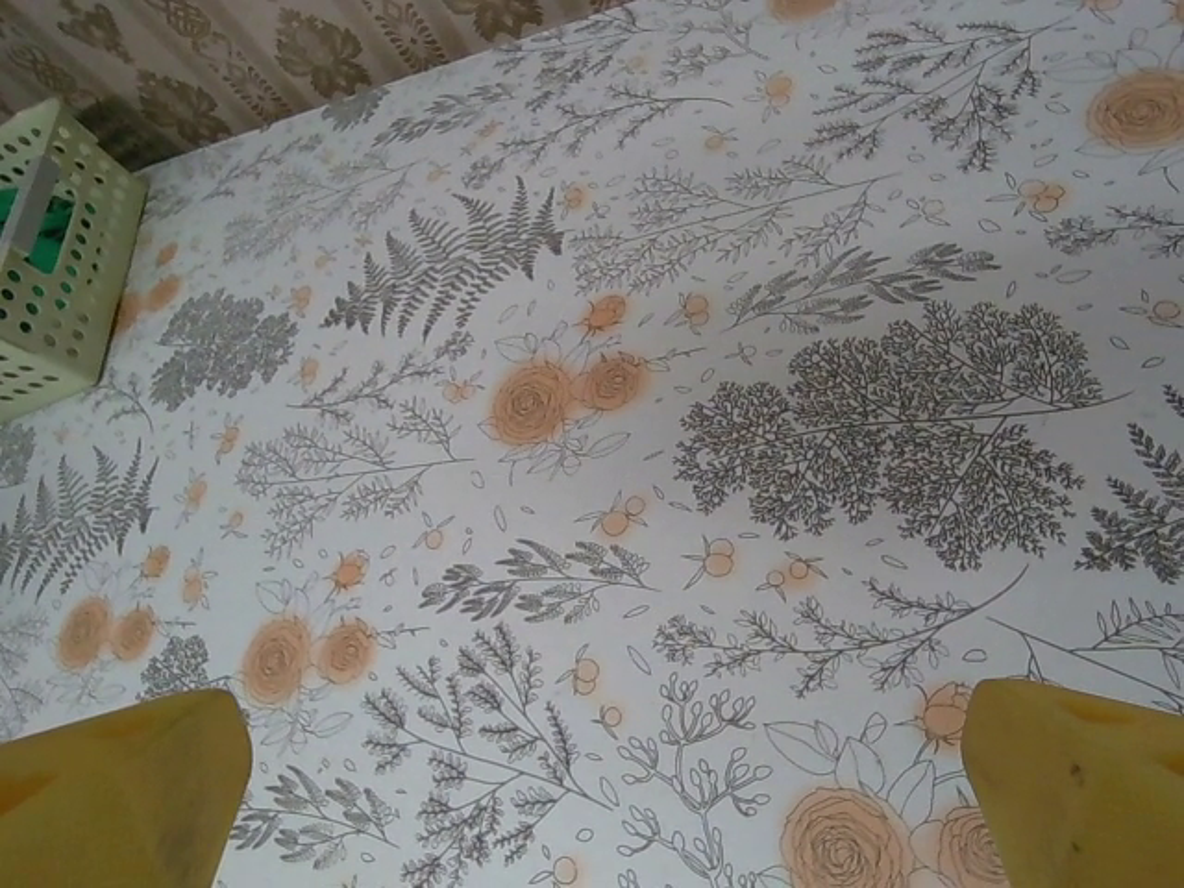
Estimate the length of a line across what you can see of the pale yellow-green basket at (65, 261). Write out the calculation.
Actual size ≈ 20.0 cm
Opposite edges: (73, 117), (73, 393)
Apparent size = 393 − 117 = 276 px
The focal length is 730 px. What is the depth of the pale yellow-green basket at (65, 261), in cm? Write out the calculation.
Depth = focal length × actual size ÷ apparent size = 730 × 20.0 ÷ 276 = 52.9 cm
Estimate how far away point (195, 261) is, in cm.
50.9
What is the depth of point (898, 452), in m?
0.270
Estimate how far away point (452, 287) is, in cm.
39.7
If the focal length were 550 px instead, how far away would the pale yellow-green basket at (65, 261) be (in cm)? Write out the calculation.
Depth = focal length × actual size ÷ apparent size = 550 × 20.0 ÷ 276 = 39.9 cm
